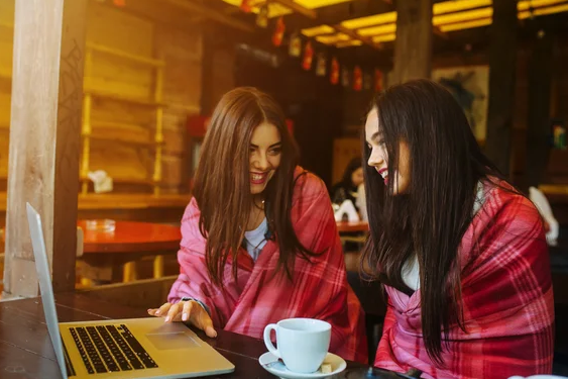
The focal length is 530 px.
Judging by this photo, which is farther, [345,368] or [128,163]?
[128,163]

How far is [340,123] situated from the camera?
924 centimetres

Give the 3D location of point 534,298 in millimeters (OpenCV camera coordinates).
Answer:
(573, 250, 1223)

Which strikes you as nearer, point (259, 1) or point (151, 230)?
point (151, 230)

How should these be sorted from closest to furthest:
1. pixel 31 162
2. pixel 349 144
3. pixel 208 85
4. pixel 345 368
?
pixel 345 368 < pixel 31 162 < pixel 208 85 < pixel 349 144

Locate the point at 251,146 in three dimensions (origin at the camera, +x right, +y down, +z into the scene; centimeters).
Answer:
(-10, -14, 171)

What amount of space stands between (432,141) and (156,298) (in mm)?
1352

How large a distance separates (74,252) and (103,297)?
8.5 inches

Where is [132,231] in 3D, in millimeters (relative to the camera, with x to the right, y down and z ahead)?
(-925, 259, 3261)

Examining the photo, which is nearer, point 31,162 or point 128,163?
point 31,162

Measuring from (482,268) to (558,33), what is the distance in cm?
669

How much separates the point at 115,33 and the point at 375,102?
16.7ft

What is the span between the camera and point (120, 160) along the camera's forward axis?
233 inches

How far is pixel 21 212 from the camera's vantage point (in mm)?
1764

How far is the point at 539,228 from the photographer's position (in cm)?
125

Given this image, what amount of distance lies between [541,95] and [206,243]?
20.8 ft

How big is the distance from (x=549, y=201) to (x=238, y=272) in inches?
240

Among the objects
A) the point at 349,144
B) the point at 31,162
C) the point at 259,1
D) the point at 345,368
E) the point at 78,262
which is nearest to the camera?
the point at 345,368

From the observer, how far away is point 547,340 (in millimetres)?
1235

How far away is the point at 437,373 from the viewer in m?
1.29

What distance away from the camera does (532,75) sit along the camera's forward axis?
6.96m

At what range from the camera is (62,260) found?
173 centimetres

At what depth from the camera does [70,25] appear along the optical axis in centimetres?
167
